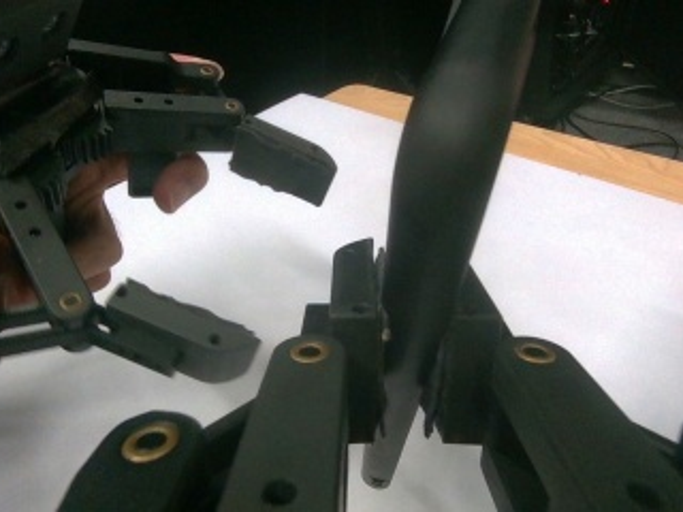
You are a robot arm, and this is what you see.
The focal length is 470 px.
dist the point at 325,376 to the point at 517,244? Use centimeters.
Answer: 31.8
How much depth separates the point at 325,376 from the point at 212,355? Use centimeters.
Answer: 5.9
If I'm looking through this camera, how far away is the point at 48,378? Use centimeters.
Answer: 32.9
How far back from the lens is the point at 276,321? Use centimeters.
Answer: 33.4
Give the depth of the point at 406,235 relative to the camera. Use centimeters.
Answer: 6.2
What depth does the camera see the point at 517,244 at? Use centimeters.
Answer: 35.1
